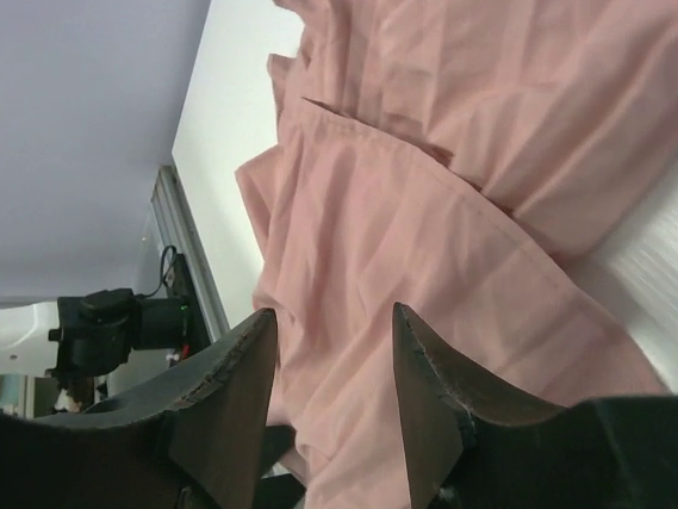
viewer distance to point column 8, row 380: 2075 mm
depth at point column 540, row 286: 166 mm
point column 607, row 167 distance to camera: 156 mm
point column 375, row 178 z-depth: 214 mm
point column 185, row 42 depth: 643 mm
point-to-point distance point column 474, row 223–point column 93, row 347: 454 mm
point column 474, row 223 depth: 177 mm
